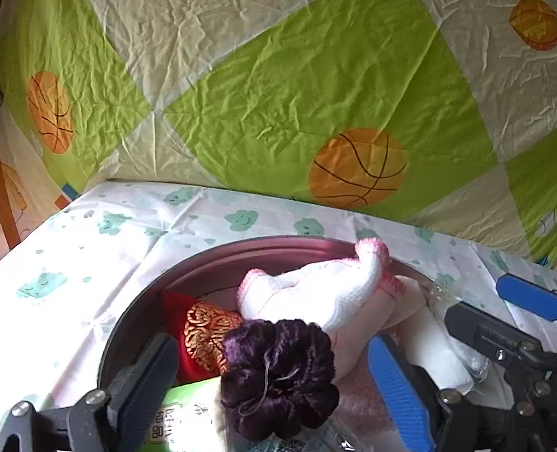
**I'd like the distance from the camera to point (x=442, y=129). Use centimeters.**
About 36.6 centimetres from the camera.

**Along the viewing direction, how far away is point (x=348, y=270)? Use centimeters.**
15.5 centimetres from the camera.

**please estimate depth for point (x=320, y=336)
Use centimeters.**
12.1 centimetres from the camera.

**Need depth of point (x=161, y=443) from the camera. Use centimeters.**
Around 10.1 centimetres.

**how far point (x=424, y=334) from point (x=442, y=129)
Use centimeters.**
Estimated: 32.7 centimetres.

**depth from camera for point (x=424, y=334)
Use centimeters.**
That's 17.3 centimetres.

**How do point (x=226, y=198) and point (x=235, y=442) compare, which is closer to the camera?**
Point (x=235, y=442), I think.

